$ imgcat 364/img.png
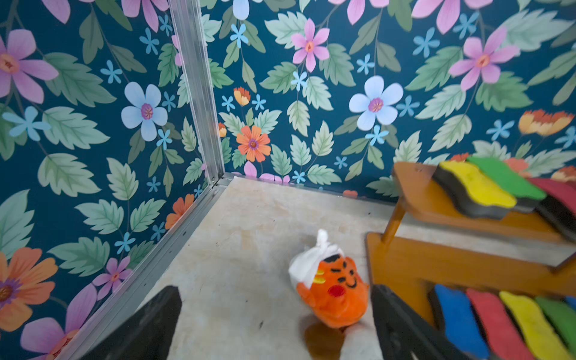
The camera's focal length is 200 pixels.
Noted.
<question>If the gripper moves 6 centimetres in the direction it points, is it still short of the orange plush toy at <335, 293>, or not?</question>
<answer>yes</answer>
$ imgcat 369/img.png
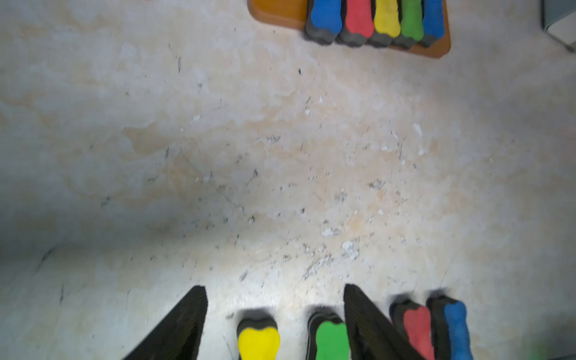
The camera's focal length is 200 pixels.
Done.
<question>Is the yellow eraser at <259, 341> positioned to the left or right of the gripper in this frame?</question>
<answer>left</answer>
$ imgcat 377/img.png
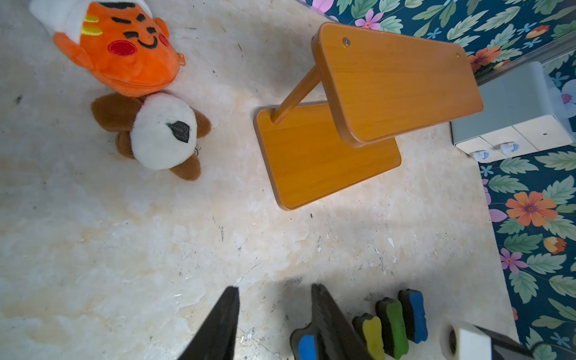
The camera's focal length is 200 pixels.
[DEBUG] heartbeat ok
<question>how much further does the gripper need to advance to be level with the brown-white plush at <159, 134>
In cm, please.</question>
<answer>12.6 centimetres</answer>
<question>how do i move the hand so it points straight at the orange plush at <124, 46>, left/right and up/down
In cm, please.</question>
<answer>left: 13.1 centimetres; up: 10.7 centimetres</answer>
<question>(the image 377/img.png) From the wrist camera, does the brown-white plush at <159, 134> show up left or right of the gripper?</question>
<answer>left</answer>
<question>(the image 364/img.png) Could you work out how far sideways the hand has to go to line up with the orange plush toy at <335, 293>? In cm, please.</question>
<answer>right: 6.4 centimetres</answer>
